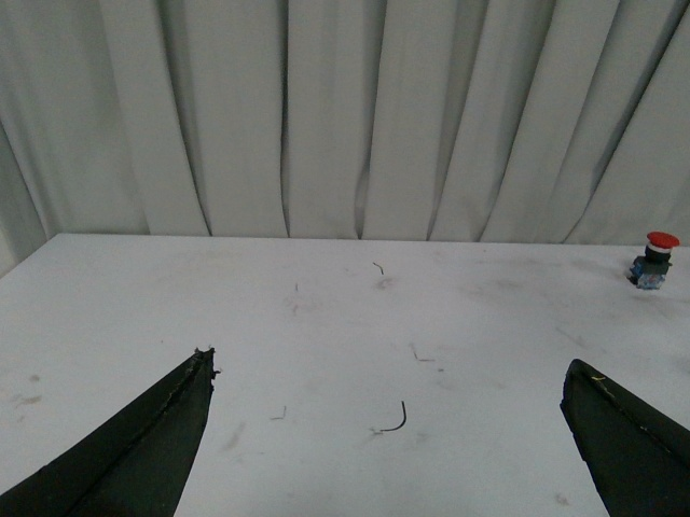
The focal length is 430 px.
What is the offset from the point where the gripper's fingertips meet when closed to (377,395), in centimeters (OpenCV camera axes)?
(2.2, 10.8, 32.1)

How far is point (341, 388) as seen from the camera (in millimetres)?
429

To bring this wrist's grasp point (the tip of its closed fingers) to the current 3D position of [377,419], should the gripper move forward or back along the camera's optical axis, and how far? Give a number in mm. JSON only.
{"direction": "forward", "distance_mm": 296}

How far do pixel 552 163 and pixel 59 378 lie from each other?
654mm

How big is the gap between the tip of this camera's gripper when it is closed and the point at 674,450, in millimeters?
56

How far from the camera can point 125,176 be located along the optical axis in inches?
24.52

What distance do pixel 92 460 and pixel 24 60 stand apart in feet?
2.129

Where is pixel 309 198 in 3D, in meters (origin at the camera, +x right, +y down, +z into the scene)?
(-0.054, -0.098, 0.644)

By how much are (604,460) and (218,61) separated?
567 mm

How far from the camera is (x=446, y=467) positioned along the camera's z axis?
35.7 cm

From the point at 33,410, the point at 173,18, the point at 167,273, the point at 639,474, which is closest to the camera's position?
the point at 639,474

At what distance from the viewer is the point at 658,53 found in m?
0.535

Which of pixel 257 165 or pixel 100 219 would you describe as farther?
pixel 100 219

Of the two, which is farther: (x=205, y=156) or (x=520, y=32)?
(x=205, y=156)

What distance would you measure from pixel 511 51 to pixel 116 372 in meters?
0.585

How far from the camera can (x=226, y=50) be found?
1.704 feet

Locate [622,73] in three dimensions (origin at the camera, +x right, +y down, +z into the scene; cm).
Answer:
(35.1, -24.2, 54.0)

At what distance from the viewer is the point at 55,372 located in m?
0.433

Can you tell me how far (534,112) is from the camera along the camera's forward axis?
0.559 metres

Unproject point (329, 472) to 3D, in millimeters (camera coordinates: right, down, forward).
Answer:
(-14, 170, 350)

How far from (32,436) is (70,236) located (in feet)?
1.338

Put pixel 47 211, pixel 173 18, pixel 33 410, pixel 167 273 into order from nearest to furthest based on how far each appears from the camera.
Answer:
pixel 33 410 < pixel 173 18 < pixel 167 273 < pixel 47 211

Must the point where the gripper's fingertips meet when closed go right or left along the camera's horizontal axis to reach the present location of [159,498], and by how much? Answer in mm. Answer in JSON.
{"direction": "left", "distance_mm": 43}

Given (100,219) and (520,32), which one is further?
(100,219)

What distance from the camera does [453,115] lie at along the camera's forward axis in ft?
1.884

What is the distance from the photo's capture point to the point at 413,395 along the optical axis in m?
0.424

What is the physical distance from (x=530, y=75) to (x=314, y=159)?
0.307m
